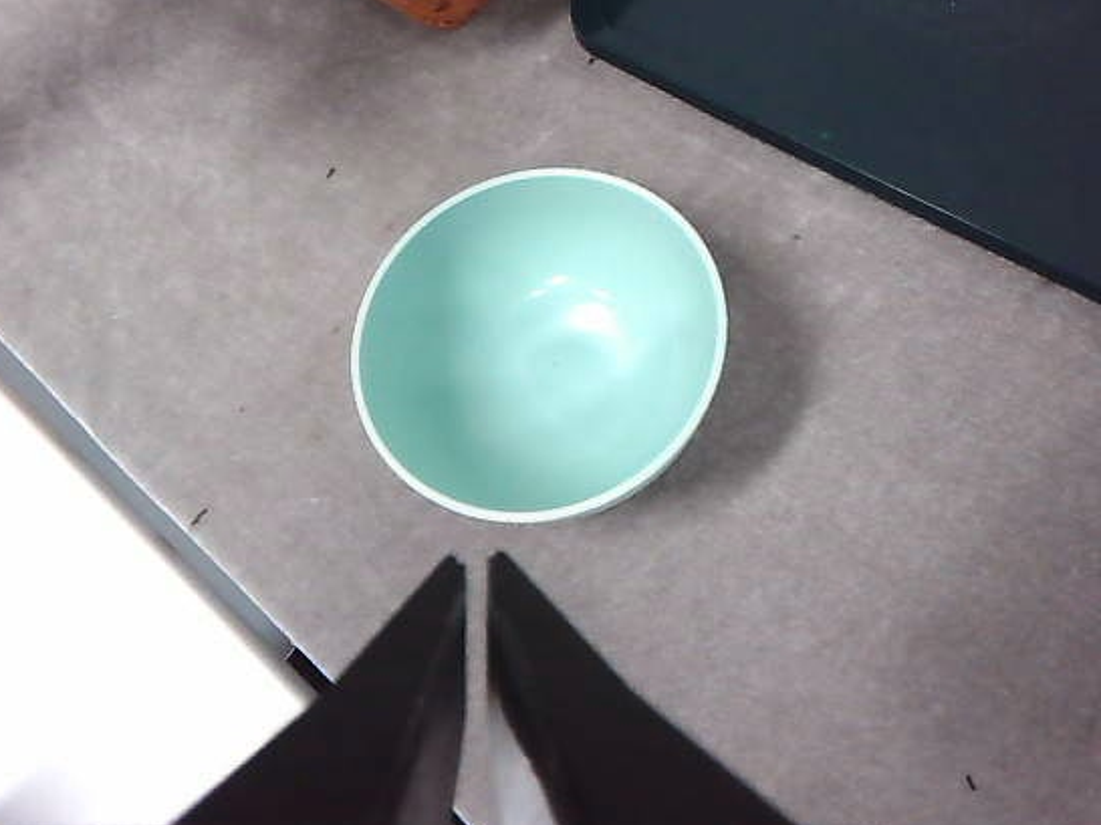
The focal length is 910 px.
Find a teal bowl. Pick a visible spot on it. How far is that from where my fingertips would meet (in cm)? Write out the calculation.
Where the fingertips would meet: pixel (478, 585), depth ~ 12.3 cm
Teal bowl: pixel (539, 333), depth ~ 33.7 cm
Forward = object depth - fingertip depth = 33.7 - 12.3 = 21.4 cm
Right of the fingertips ~ 2.4 cm
Down from the fingertips ~ -4.2 cm
Straight-line distance = sqrt(forward**2 + right**2 + down**2) = sqrt(21.4**2 + 2.4**2 + (-4.2)**2) = 21.9 cm
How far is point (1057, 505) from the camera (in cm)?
27.4
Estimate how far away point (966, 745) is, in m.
0.259
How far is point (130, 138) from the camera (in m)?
0.447
